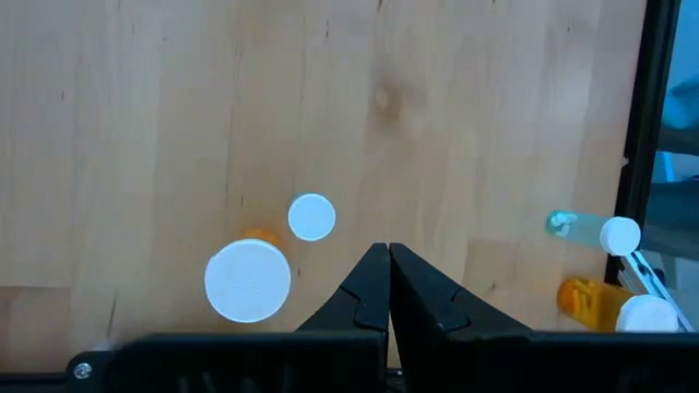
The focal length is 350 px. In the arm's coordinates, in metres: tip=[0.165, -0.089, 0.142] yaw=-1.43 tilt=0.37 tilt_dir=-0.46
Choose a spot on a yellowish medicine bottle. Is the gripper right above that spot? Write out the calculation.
Yellowish medicine bottle: at (613, 310)
Going straight down, the gripper lands at: (336, 226)
Error right in the image ≈ 0.208 m
Error up in the image ≈ -0.071 m
Image right, in the arm's axes = (cos(yaw), sin(yaw)) = (cos(-1.43), sin(-1.43)) = (0.140, -0.990)
Image up, in the arm's axes = (-sin(yaw), cos(yaw)) = (0.990, 0.140)
Move = error right × image right + error up × image up = 0.208 × (0.140, -0.990) + (-0.071) × (0.990, 0.140) = (-0.041, -0.216) m
Target = tip + move = (0.165, -0.089) + (-0.041, -0.216) = (0.124, -0.305) m
Distance to move = √((-0.041)² + (-0.216)²) = 0.220 m
Lined up (within 0.02 m)? 0.220 ≥ 0.02, so no
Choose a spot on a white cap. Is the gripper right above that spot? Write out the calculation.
White cap: at (246, 274)
Going straight down, the gripper lands at: (336, 226)
Error right in the image ≈ -0.050 m
Error up in the image ≈ -0.025 m
Image right, in the arm's axes = (cos(yaw), sin(yaw)) = (cos(-1.43), sin(-1.43)) = (0.140, -0.990)
Image up, in the arm's axes = (-sin(yaw), cos(yaw)) = (0.990, 0.140)
Move = error right × image right + error up × image up = -0.050 × (0.140, -0.990) + (-0.025) × (0.990, 0.140) = (-0.032, 0.046) m
Target = tip + move = (0.165, -0.089) + (-0.032, 0.046) = (0.133, -0.043) m
Distance to move = √((-0.032)² + 0.046²) = 0.056 m
Lined up (within 0.02 m)? 0.056 ≥ 0.02, so no
